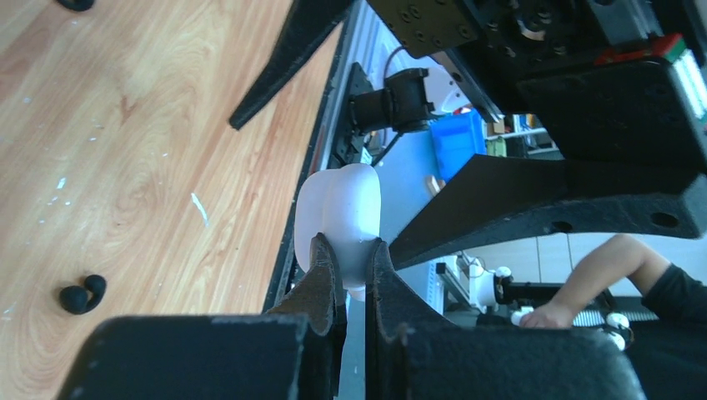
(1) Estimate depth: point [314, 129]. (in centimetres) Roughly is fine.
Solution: Looks like 50 cm.
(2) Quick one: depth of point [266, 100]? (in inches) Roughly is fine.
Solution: Estimated at 5 in.
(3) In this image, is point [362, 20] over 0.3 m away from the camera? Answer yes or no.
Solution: yes
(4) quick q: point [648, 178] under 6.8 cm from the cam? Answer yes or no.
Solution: no
